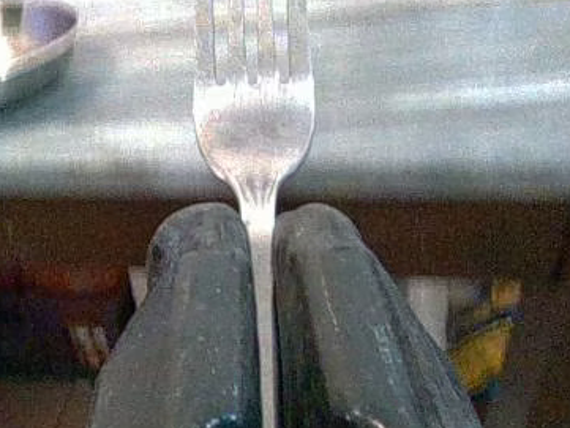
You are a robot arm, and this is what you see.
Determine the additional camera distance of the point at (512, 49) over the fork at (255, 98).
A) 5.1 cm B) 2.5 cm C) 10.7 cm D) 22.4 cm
D

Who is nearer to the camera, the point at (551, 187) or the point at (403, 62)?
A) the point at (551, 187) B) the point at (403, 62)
A

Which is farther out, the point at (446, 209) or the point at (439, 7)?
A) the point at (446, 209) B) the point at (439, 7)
B

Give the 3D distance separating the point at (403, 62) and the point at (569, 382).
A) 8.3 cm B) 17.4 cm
B

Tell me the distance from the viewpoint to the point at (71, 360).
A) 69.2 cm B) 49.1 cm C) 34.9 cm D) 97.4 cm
D

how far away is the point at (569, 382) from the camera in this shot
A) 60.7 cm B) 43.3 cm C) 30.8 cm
C

